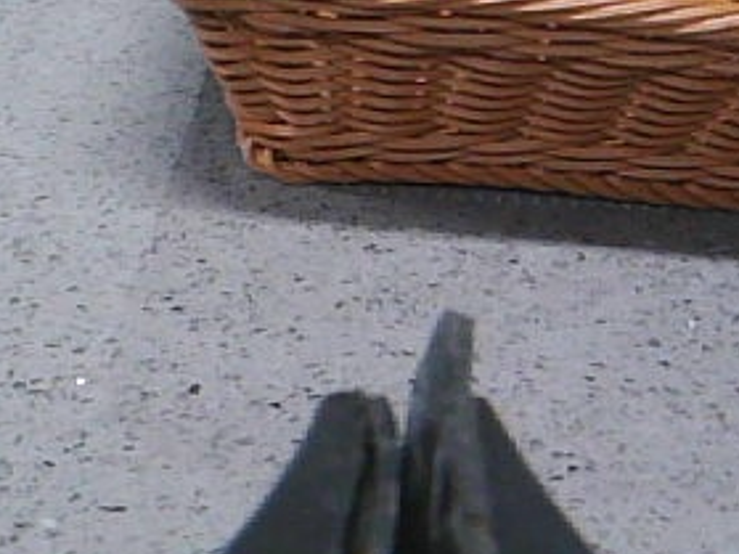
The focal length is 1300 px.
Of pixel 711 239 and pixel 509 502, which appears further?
pixel 711 239

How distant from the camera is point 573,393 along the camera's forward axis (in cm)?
25.6

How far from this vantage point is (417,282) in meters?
0.287

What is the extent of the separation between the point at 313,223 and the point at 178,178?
3.8cm

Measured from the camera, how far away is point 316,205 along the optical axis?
12.29 inches

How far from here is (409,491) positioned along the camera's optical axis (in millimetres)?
111

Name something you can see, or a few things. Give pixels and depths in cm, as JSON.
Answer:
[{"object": "brown wicker basket", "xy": [629, 70], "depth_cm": 27.9}]

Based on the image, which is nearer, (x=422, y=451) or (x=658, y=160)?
(x=422, y=451)

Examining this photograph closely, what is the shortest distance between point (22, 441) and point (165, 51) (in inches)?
7.28

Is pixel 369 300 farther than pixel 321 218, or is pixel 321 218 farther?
pixel 321 218

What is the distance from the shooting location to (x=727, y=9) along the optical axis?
265 mm

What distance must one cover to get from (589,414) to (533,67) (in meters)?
0.078

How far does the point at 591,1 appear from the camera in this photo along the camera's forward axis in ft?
0.863

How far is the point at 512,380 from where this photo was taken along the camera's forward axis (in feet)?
0.846

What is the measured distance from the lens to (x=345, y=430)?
4.38 inches

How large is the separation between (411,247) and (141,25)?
0.151 m

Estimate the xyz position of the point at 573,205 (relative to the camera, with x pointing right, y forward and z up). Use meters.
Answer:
(0.051, 0.324, 0.018)

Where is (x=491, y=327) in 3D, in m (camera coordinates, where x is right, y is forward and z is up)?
(0.026, 0.274, -0.011)
